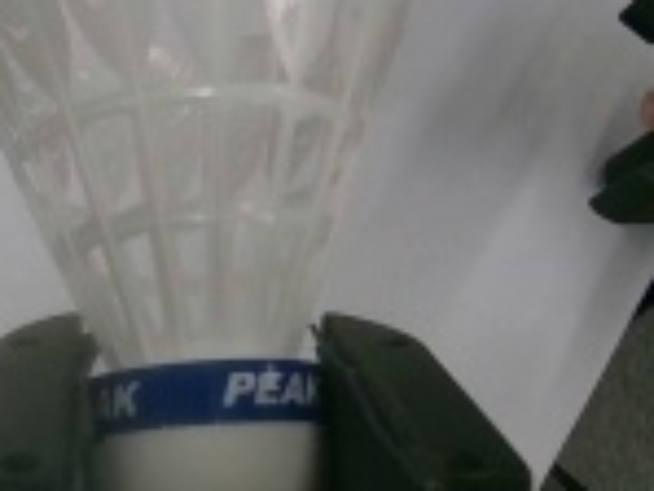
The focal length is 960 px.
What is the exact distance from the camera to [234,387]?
3.54 inches

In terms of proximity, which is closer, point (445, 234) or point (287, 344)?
point (287, 344)

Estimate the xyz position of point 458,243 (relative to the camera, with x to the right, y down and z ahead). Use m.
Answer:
(0.049, 0.000, 0.396)

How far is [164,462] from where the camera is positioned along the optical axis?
88 millimetres

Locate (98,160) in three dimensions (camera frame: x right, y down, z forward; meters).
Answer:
(-0.022, -0.008, 0.089)

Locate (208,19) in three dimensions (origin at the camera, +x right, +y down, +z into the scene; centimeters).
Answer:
(-1.1, -2.0, 8.8)

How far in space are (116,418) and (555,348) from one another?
0.332 metres

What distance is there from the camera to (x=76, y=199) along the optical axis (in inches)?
3.56

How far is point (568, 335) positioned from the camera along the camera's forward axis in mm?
409

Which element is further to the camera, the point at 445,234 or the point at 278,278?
the point at 445,234

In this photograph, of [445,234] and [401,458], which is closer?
[401,458]

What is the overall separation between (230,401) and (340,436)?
12 millimetres

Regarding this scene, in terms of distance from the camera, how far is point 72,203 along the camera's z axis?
0.091 m

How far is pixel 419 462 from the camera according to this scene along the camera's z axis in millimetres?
79

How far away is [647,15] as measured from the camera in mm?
389

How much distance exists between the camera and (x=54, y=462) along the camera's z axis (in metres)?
0.074

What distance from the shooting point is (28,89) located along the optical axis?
0.089 m

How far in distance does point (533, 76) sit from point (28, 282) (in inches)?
9.86

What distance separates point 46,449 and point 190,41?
0.039 m
